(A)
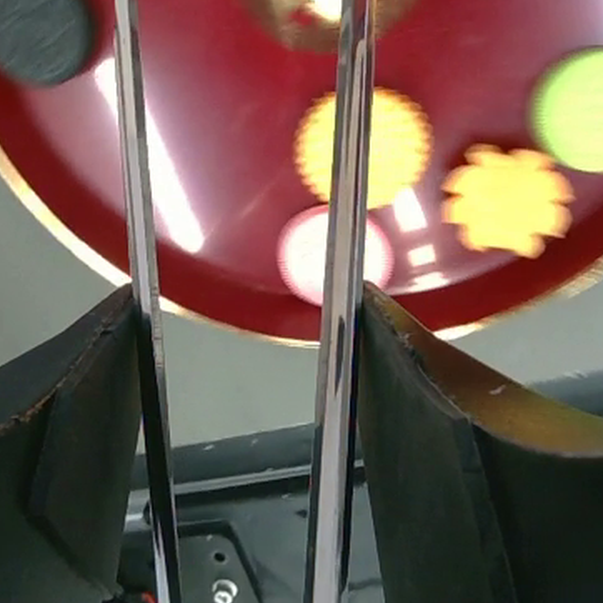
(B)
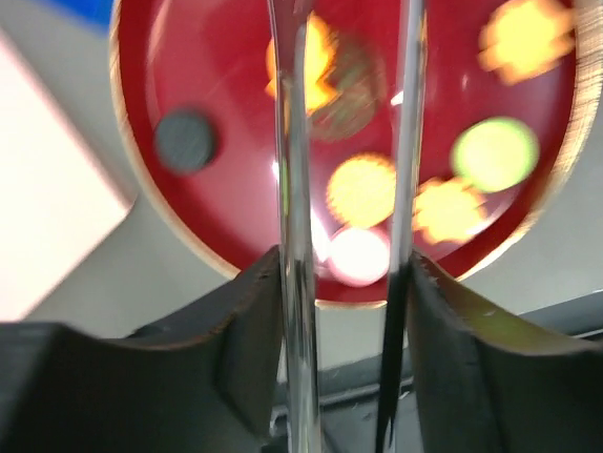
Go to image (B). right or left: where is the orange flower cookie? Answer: right
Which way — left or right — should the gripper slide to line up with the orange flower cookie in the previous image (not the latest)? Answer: right
